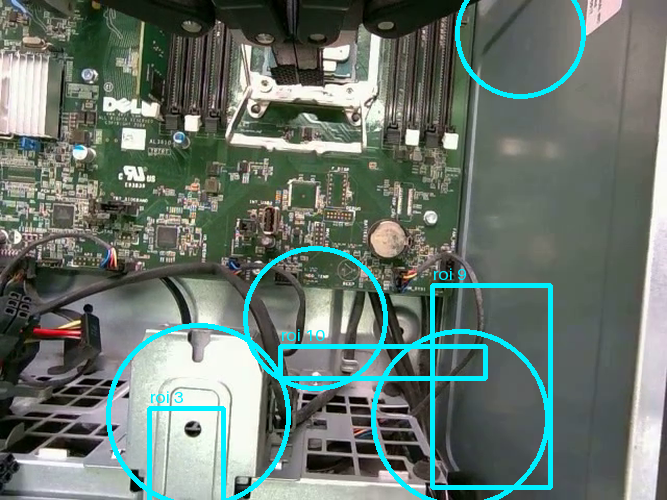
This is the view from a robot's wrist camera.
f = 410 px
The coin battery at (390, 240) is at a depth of 22.7 centimetres.
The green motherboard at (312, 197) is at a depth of 23.1 centimetres.
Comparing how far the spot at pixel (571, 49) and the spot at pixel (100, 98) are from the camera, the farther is the spot at pixel (100, 98).
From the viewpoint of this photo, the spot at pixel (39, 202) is 22.6 centimetres away.
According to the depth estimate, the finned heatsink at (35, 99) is 21.5 centimetres from the camera.
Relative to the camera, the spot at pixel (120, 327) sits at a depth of 24.3 centimetres.
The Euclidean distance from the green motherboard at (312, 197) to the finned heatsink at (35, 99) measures 15.5 centimetres.
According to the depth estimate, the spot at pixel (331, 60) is 22.2 centimetres from the camera.
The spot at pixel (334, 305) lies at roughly 24.7 centimetres from the camera.
